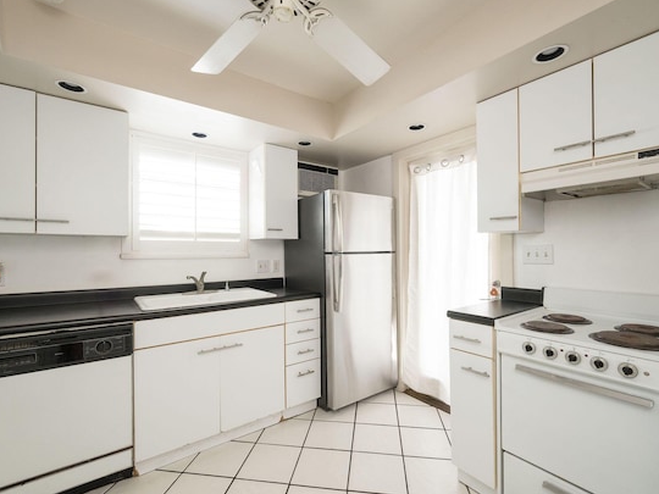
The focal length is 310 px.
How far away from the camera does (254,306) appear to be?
7.17 feet

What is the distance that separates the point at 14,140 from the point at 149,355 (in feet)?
4.53

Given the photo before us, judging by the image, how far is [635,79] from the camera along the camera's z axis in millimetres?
1332

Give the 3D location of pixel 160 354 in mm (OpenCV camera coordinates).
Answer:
(-986, 628, 1794)

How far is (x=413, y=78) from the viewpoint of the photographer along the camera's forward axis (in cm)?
188

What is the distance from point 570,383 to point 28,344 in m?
2.41

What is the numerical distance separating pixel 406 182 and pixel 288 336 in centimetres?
170

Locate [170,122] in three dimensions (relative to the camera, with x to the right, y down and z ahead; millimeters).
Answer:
(-1129, -880, 2184)

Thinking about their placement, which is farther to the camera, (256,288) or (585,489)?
(256,288)

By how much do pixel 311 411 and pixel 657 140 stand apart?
2.61 metres

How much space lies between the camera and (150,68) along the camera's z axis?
1.76 m

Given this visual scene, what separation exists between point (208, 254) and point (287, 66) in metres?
1.59

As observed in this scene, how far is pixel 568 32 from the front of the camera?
1.29 meters

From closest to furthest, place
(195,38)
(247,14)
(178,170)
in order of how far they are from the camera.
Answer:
(247,14) → (195,38) → (178,170)

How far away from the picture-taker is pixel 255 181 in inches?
108

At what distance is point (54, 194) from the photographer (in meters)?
1.77

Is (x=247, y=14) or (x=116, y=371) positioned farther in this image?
(x=116, y=371)

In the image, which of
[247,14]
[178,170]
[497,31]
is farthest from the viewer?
[178,170]

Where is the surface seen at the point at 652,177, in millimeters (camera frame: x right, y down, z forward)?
(1396, -300, 1341)

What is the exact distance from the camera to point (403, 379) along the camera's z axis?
2.79m

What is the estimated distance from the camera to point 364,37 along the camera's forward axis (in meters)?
1.82

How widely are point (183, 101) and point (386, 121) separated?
1321mm

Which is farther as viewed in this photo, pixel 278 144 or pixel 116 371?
pixel 278 144
